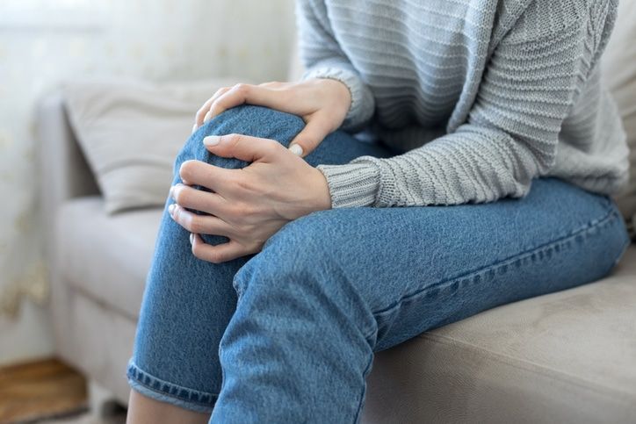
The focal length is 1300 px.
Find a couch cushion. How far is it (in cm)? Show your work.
Pixel: (134, 132)
Opposite edges: (97, 182), (171, 83)
Span in the image = √((171 − 97)² + (182 − 83)²) = 124 px
Real span ≈ 24.7 cm
Depth = focal length × real span ÷ span in the image = 1300 × 24.7 ÷ 124 = 259.0 cm
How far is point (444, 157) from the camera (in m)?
1.685
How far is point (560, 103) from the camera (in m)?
1.693
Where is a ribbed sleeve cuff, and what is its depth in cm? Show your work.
Pixel: (357, 95)
Opposite edges: (328, 67), (368, 119)
Span in the image = √((368 − 328)² + (119 − 67)²) = 66 px
Real span ≈ 9.6 cm
Depth = focal length × real span ÷ span in the image = 1300 × 9.6 ÷ 66 = 189.1 cm
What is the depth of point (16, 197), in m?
2.817
